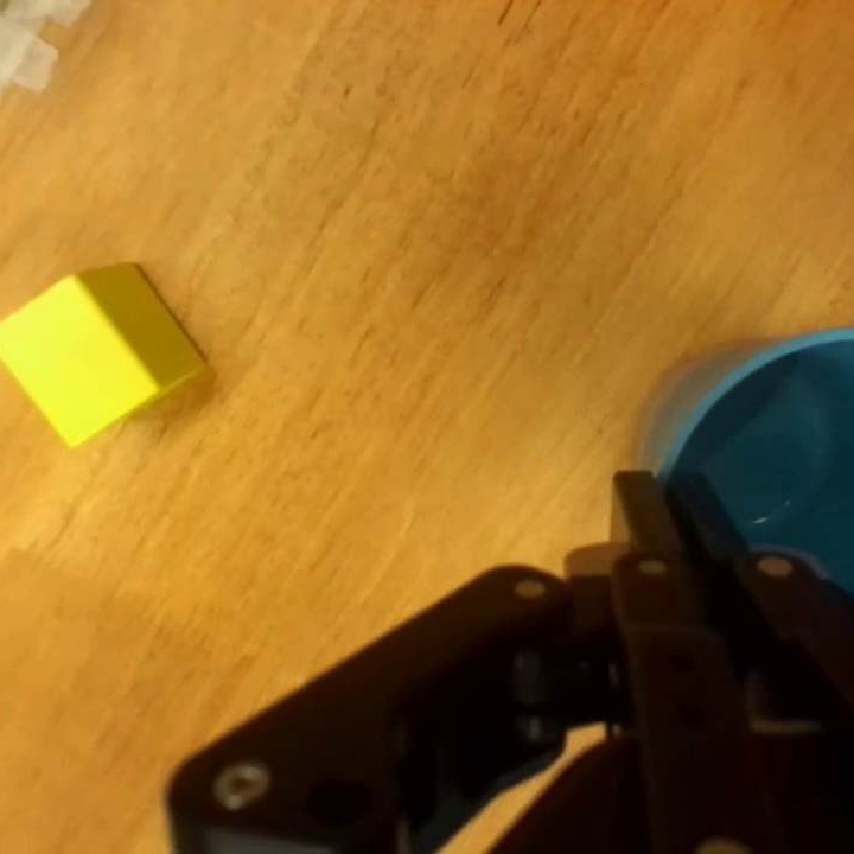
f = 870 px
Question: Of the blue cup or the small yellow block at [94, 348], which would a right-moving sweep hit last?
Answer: The blue cup

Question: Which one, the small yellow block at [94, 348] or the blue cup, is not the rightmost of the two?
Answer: The small yellow block

